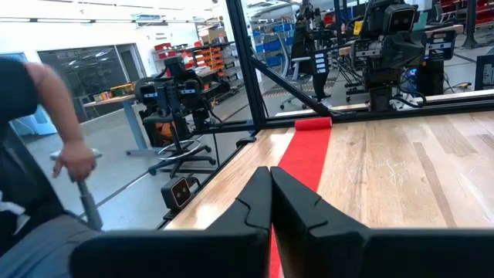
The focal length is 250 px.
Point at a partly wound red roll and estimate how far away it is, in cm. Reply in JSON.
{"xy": [321, 123], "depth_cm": 70.3}
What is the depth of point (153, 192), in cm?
211.4
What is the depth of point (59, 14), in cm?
433.3
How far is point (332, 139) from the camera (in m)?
0.618
